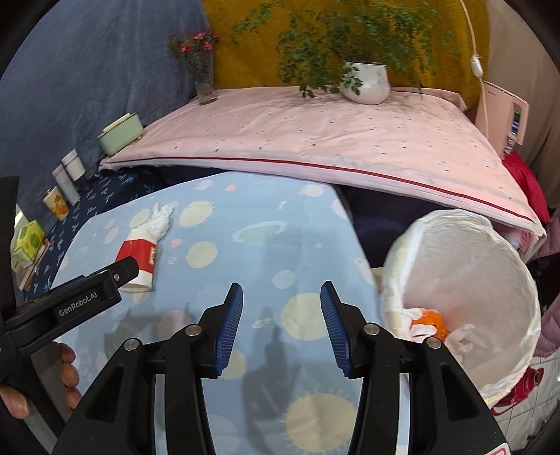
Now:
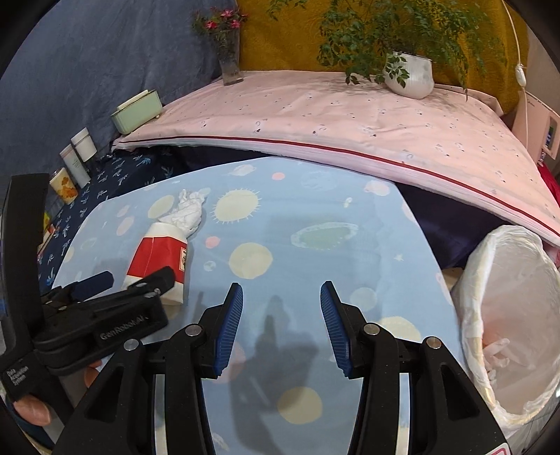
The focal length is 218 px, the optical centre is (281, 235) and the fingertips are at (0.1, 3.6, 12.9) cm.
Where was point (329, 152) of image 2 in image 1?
[271, 163]
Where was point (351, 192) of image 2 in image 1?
[287, 196]
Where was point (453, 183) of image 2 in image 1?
[384, 178]
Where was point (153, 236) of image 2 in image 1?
[131, 239]
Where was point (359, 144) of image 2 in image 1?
[296, 154]
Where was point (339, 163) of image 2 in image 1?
[281, 172]
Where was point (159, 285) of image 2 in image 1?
[119, 271]
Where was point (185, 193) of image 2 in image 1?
[157, 206]
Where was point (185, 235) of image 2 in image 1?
[156, 238]
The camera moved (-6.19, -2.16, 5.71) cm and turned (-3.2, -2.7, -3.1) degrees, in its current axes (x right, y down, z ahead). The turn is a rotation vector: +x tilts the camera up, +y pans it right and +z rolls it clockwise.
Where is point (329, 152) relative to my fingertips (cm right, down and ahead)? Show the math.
Match in image 1: (271, 163)
Lens distortion: too large to triangulate
Depth by eye ≈ 29.4 cm
Right of the camera ≈ 7.0 cm
Down from the camera ≈ -12.1 cm
From the fingertips = (right, down, depth) - fingertips = (7.0, -12.1, 29.4) - (0.1, 3.6, 12.9) = (6.9, -15.7, 16.5) cm
Would closing now pinch that exact spot? no
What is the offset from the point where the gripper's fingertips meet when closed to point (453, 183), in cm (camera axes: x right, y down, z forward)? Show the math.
Match in image 1: (384, 178)
Lens distortion: too large to triangulate
Depth by eye ≈ 21.9 cm
Right of the camera ≈ 23.3 cm
Down from the camera ≈ -7.0 cm
From the fingertips = (right, down, depth) - fingertips = (23.3, -7.0, 21.9) - (0.1, 3.6, 12.9) = (23.2, -10.6, 9.0) cm
Would closing now pinch that exact spot? no
